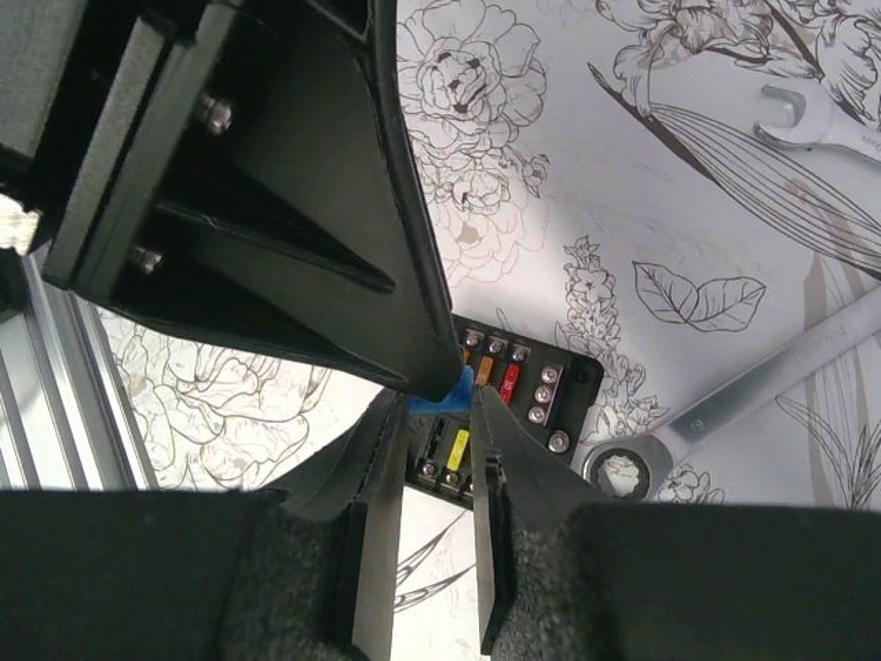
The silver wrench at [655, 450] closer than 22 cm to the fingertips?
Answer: yes
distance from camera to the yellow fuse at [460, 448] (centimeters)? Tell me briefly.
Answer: Looking through the camera, the yellow fuse at [460, 448] is about 25.6 cm away.
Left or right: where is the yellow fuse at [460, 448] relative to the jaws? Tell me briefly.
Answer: To center on the yellow fuse at [460, 448], the arm must translate right.
